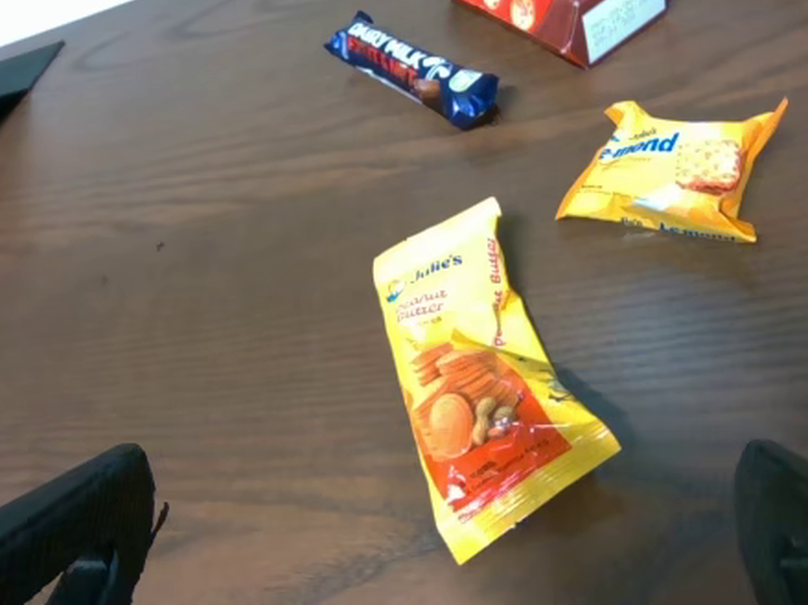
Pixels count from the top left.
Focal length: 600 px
In the pointing direction, the distance still to close between the jaws and the small blue packet seen at <446, 87> is 25.2cm.
To center on the yellow packet seen at <510, 438>, the arm must translate right.
The left/right gap between the gripper fingers and the small blue packet seen at <446, 87> measures 0.4cm right.
